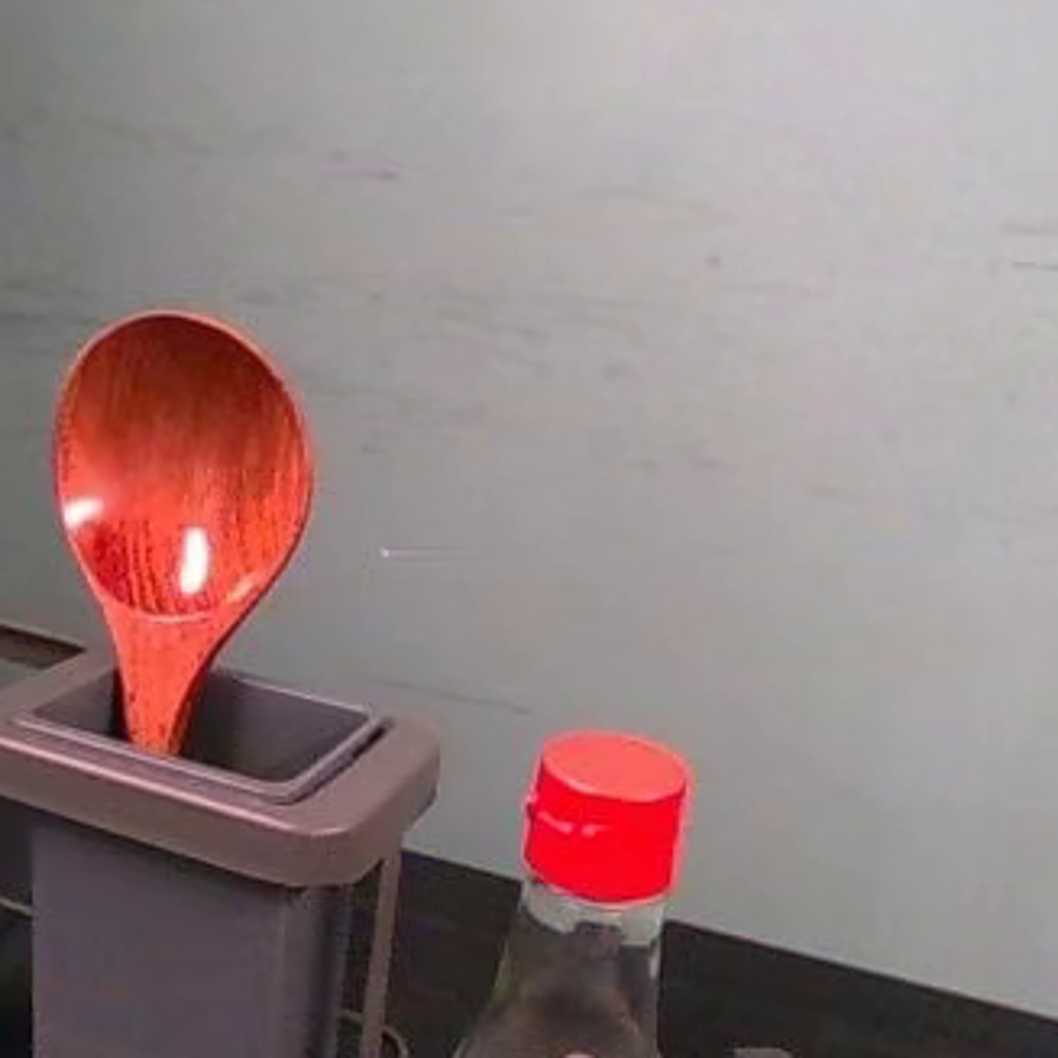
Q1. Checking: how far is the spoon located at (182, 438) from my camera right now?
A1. Looks like 282 mm.

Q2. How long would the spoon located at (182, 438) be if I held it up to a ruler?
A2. around 92 mm

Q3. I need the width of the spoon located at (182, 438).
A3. My estimate is 52 mm.

